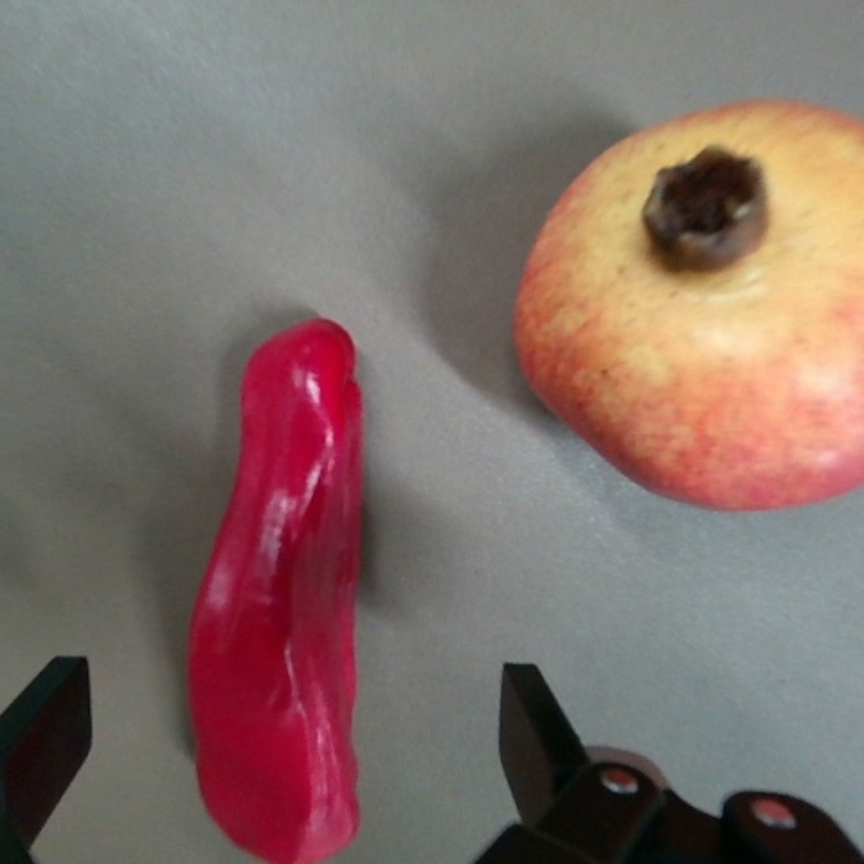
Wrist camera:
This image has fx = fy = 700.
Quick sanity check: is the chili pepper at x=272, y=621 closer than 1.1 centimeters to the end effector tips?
No
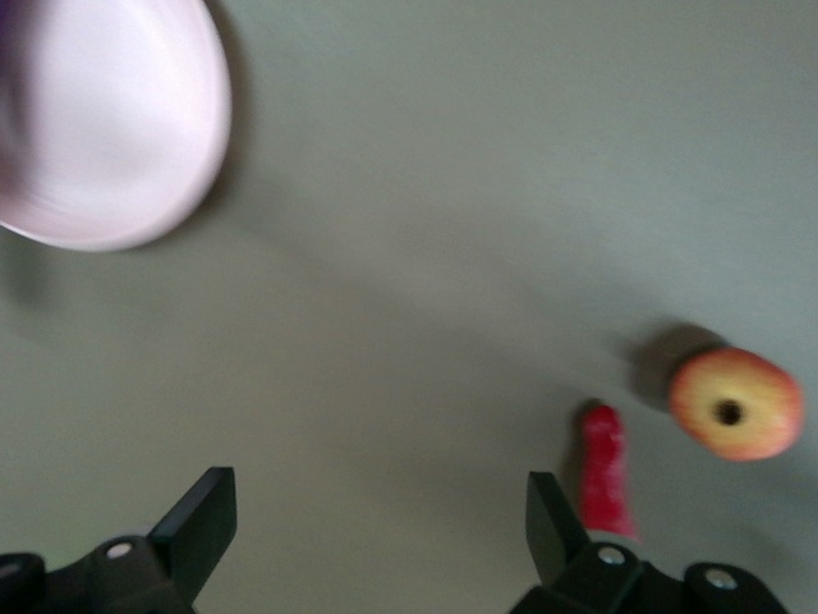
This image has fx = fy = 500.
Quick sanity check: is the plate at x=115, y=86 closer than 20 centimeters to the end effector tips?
No
